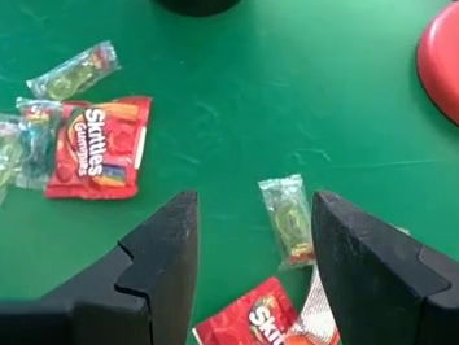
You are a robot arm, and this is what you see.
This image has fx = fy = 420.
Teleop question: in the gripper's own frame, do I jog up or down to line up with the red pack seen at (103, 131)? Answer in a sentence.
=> For pointing at the red pack seen at (103, 131), the required vertical shift in the gripper frame is down.
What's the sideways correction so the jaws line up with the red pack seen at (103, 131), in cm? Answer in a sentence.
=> The lateral offset of the red pack seen at (103, 131) from the gripper fingertips is 11.4 centimetres to the left.
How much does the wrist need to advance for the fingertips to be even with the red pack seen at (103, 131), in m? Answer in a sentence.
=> The approach depth from the fingertips to the red pack seen at (103, 131) is about 0.237 metres.
